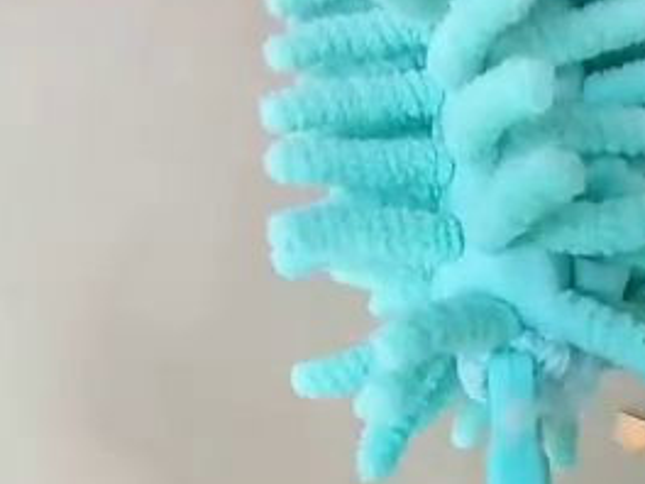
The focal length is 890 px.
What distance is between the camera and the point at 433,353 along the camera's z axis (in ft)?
0.374

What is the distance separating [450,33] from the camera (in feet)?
0.372

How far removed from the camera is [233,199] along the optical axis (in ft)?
1.542

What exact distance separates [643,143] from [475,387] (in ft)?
0.132

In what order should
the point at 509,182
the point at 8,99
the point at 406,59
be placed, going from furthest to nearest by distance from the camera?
the point at 8,99 → the point at 406,59 → the point at 509,182

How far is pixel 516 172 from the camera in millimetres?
106

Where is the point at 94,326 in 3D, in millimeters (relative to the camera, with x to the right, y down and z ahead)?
(-142, 49, 532)

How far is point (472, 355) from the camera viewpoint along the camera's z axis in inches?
4.46

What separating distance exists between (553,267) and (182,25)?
1.411ft

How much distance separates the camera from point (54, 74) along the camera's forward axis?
1.875ft

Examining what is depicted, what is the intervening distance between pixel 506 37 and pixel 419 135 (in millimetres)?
20

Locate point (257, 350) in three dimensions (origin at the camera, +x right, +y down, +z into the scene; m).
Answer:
(-0.034, 0.056, 0.456)

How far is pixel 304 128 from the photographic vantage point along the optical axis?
132 millimetres

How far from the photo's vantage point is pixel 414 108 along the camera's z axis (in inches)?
4.86

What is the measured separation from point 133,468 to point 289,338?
14.5cm

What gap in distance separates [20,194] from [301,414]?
0.275m

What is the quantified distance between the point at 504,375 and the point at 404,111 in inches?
1.58

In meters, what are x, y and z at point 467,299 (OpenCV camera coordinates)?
(0.019, 0.007, 0.112)

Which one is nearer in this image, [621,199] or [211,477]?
[621,199]

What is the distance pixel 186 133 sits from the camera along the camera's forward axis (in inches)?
19.44

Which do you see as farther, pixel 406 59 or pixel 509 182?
pixel 406 59

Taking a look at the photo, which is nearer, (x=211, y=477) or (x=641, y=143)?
(x=641, y=143)

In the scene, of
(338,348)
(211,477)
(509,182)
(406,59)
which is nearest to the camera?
(509,182)
